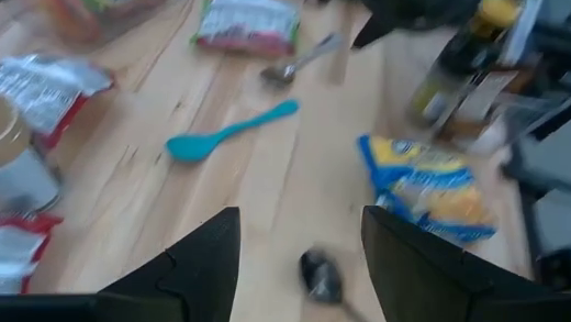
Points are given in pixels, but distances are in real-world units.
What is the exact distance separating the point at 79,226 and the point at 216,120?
0.18 meters

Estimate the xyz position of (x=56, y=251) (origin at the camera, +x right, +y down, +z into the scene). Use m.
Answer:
(-0.206, 0.081, 0.311)

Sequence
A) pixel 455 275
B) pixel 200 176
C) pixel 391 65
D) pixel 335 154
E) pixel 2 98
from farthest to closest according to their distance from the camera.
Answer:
pixel 391 65 > pixel 335 154 > pixel 200 176 > pixel 2 98 > pixel 455 275

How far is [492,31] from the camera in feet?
1.51

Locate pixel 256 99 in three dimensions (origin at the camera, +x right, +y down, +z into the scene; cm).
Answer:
(-3.7, -7.8, 45.1)

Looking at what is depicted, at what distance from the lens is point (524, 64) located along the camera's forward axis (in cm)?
37.1

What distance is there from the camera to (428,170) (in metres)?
0.38

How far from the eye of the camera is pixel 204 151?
389mm

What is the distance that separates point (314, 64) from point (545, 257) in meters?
0.35

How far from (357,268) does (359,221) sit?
5.1 centimetres

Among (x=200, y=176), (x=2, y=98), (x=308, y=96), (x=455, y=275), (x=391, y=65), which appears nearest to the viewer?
(x=455, y=275)

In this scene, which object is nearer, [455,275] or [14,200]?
[455,275]

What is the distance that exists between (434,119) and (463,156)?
0.206ft

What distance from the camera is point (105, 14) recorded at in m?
0.44

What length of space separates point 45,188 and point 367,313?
0.31 m

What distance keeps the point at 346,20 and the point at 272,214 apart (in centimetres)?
37.2

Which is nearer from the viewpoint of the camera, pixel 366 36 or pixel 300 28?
pixel 366 36

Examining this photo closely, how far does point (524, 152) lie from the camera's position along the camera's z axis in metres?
0.48

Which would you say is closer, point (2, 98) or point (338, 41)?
point (2, 98)

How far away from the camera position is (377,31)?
322mm

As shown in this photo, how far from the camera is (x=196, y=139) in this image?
39.6cm

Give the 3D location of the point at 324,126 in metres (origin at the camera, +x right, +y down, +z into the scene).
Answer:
(0.048, -0.042, 0.445)

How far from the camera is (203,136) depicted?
1.311 feet
